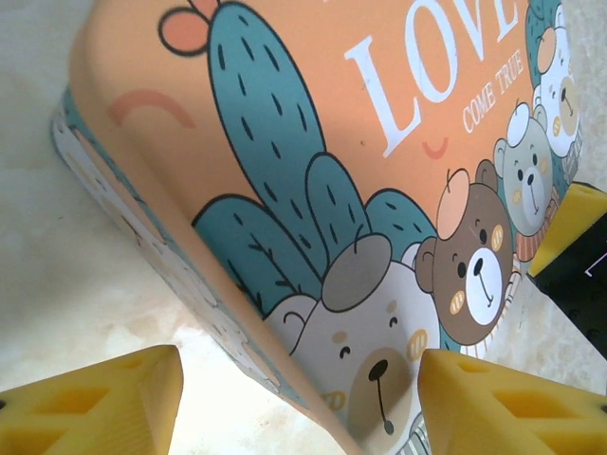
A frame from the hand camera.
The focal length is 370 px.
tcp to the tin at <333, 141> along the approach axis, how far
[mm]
5 millimetres
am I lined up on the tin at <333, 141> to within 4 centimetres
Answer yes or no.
No
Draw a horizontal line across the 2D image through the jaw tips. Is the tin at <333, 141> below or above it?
Above
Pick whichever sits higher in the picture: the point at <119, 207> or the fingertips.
The point at <119, 207>
